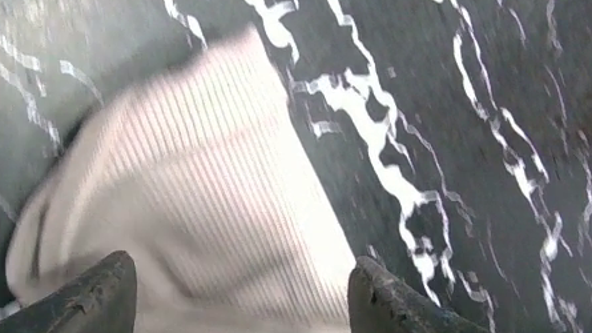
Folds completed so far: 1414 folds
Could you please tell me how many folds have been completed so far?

1414 folds

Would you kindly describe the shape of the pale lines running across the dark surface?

They are jagged, branching streaks, a bit like lightning.

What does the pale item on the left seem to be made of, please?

Ribbed fabric

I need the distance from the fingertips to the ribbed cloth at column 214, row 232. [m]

0.016

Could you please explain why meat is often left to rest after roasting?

Resting lets the juices settle back through the meat, so less is lost when it is carved.

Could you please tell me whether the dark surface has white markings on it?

Yes, the dark surface has white, vein-like markings.

